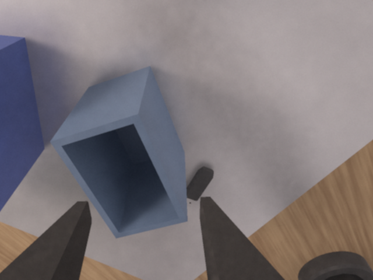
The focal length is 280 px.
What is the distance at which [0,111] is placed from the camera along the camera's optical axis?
0.628ft

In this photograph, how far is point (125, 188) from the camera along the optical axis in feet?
0.796

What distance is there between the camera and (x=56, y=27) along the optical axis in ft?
0.702

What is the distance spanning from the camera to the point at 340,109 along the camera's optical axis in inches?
10.20

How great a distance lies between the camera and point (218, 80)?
9.48 inches

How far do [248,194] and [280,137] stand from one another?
0.074 meters

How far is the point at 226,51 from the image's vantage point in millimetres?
228

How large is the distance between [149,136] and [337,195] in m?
0.246

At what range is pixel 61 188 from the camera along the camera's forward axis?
29.8 cm

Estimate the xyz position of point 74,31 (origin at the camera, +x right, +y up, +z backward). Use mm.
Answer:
(-86, 83, -216)

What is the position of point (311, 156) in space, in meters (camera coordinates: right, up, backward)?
(0.123, -0.016, -0.285)

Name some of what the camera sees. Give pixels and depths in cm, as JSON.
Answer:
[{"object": "bin", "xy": [124, 155], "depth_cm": 26.3}, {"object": "USB stick", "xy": [198, 184], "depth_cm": 29.0}]

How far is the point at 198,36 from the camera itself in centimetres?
22.1

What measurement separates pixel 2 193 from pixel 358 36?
29.3 centimetres

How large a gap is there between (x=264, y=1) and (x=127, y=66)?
0.376 feet
